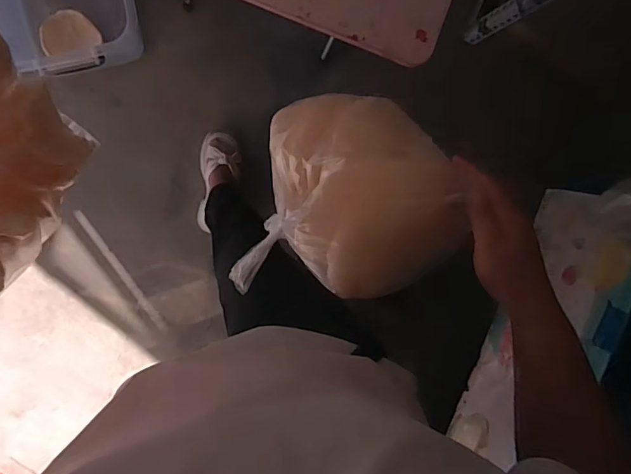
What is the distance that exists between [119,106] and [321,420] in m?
1.08

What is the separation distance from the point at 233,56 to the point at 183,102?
17.0 cm

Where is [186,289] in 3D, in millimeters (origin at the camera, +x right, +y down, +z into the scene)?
(-360, 144, 1275)

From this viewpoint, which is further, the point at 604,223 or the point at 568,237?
the point at 568,237

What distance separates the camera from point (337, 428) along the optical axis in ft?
0.92

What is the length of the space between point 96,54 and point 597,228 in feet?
3.54

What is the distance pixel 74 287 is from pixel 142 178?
0.35m

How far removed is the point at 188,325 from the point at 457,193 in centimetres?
101.5

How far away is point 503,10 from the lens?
115.1 cm

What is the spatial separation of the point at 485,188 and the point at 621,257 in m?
0.66

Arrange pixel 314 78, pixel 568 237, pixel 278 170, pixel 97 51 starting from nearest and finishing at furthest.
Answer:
pixel 278 170
pixel 97 51
pixel 568 237
pixel 314 78

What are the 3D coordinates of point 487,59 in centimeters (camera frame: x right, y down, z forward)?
(46.8, -49.0, 135.3)

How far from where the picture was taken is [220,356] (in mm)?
434

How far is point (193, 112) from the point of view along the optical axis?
1.19 m

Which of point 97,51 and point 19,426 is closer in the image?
point 97,51

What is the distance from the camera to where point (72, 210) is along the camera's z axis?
3.841ft

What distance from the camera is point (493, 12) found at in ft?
3.86

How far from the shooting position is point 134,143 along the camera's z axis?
1.18m

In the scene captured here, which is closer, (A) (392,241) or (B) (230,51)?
(A) (392,241)

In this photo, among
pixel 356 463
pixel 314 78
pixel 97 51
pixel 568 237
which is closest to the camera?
pixel 356 463

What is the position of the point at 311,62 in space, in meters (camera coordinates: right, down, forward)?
(-0.018, -0.435, 1.183)

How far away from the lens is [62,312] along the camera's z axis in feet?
4.02

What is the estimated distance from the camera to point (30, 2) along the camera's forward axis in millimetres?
1088
